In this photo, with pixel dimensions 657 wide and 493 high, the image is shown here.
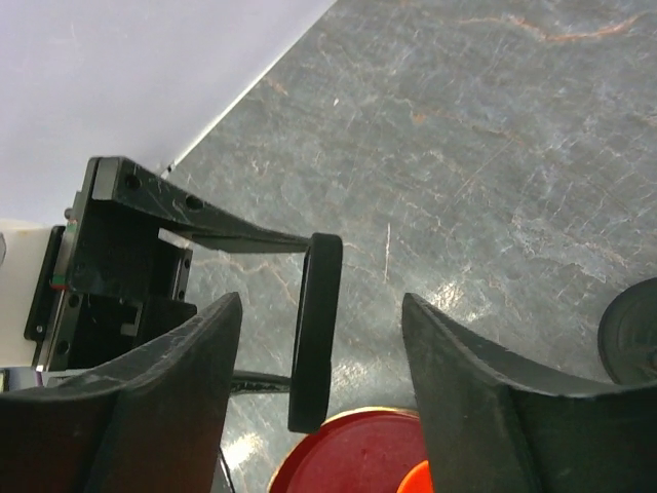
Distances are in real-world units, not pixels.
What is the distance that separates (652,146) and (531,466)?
41.1 cm

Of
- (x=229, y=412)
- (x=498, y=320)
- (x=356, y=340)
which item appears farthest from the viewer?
(x=229, y=412)

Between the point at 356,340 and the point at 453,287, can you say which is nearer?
the point at 453,287

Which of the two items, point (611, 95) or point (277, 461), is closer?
point (611, 95)

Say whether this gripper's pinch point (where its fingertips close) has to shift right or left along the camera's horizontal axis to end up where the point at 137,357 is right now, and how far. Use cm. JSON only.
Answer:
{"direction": "left", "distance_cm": 4.0}

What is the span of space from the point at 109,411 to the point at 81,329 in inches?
6.09

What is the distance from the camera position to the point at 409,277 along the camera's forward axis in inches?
17.11

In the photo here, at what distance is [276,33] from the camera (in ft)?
2.175

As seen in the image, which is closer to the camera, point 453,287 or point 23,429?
point 23,429

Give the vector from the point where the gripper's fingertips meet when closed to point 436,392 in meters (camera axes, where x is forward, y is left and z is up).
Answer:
(-0.045, -0.030, -0.017)

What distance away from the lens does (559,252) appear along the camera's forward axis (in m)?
0.369

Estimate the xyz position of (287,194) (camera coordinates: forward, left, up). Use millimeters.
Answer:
(549, 53, 72)

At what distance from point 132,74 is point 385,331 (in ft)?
1.769

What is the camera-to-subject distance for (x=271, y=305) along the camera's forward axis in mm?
515

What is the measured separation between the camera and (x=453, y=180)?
0.438m

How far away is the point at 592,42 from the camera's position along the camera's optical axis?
0.402 m

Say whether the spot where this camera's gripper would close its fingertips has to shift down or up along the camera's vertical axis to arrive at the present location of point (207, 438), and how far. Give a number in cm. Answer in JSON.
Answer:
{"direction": "down", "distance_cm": 3.0}

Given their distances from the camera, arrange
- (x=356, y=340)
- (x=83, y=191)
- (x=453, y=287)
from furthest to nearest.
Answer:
1. (x=356, y=340)
2. (x=453, y=287)
3. (x=83, y=191)

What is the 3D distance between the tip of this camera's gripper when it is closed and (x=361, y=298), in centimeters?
31.2

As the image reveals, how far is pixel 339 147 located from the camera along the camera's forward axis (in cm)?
52.6

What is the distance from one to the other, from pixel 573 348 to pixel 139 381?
0.374 metres

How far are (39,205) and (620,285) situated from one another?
86.0 centimetres

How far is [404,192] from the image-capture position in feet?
1.519

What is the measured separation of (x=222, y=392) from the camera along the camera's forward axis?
0.122 metres

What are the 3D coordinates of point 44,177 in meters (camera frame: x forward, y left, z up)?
(0.677, 0.481, 0.120)

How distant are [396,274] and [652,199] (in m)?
0.239

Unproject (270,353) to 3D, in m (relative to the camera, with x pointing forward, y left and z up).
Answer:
(0.498, 0.070, -0.132)
